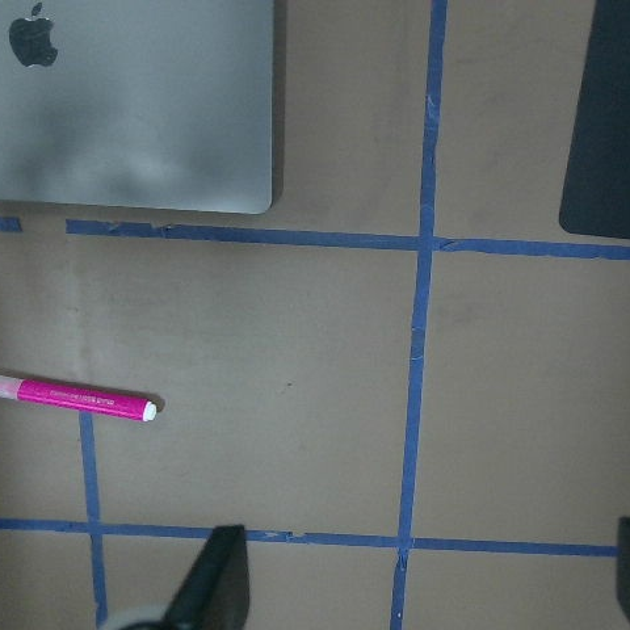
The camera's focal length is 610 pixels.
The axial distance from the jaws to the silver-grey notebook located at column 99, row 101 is 24.9 centimeters.
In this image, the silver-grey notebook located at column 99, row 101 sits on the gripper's left.
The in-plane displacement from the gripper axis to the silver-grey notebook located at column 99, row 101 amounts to 19.7 centimeters to the left and 17.4 centimeters up.
